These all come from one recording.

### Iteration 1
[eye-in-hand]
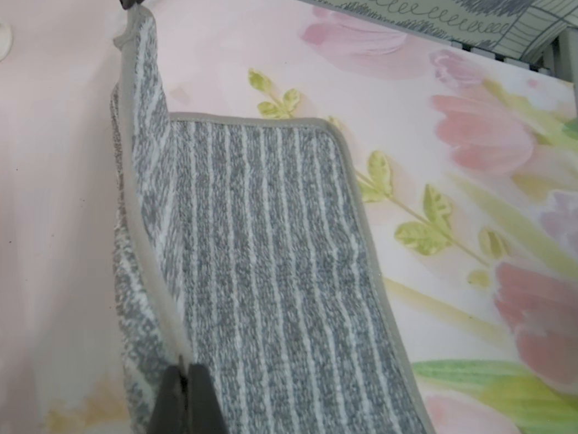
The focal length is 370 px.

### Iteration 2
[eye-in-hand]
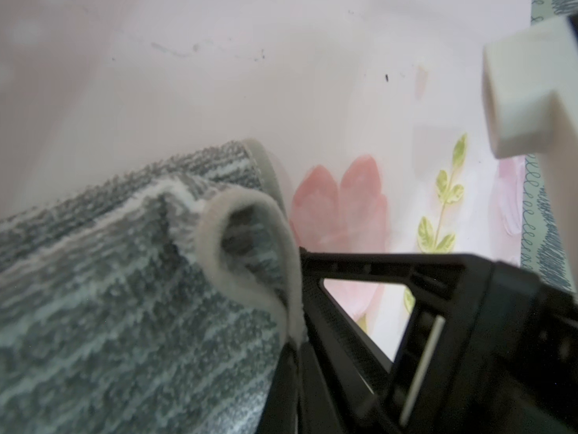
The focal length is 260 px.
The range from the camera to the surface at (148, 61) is 9.4 cm.
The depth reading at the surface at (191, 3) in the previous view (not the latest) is 32.7 cm.
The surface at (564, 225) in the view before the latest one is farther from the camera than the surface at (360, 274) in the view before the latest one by 5.5 cm.
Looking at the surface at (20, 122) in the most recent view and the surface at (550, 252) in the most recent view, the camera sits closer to the surface at (20, 122) in the most recent view.
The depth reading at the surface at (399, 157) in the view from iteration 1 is 29.5 cm.
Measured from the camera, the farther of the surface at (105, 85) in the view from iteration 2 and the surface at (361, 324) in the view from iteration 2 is the surface at (361, 324) in the view from iteration 2.
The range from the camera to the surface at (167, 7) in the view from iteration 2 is 9.4 cm.
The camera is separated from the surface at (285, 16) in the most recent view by 11.5 cm.
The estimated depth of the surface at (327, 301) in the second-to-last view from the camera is 23.1 cm.
